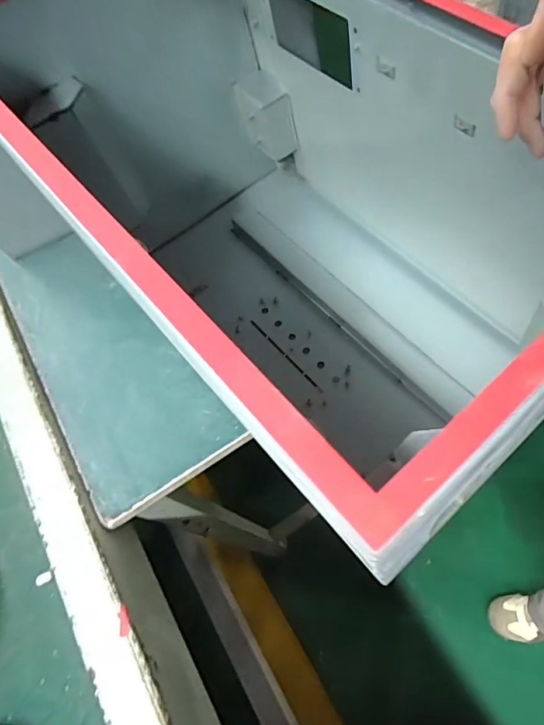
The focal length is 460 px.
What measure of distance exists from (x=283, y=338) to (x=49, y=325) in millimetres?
324

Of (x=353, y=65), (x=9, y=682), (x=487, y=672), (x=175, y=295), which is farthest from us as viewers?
(x=487, y=672)

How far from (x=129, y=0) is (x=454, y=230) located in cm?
40.3

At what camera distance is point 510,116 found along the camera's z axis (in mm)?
244

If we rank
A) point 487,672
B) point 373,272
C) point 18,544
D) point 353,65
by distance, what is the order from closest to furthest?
point 353,65 < point 18,544 < point 373,272 < point 487,672

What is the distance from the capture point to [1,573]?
533 mm

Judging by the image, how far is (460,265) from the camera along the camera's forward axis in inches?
19.95

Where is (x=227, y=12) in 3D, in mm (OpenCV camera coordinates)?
(-40, -380, 524)

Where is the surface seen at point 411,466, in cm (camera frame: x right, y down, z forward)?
(5.9, 4.2, 18.1)

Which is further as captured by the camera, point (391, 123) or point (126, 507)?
point (126, 507)

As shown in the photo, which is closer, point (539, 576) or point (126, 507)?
point (126, 507)

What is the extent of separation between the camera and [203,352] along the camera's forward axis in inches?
9.00

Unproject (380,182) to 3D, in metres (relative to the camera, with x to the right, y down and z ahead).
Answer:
(0.132, -0.209, 0.524)

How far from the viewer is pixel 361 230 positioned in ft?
2.02

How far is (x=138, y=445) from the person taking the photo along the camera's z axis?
22.45 inches

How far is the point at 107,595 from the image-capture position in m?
0.48

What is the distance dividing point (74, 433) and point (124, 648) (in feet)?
0.80

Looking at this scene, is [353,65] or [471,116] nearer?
[471,116]

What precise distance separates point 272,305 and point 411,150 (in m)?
0.25

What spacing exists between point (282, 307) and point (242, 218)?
0.16 m

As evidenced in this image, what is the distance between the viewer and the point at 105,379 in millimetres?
622

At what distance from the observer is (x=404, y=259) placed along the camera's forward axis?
583mm

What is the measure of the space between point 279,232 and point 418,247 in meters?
0.20
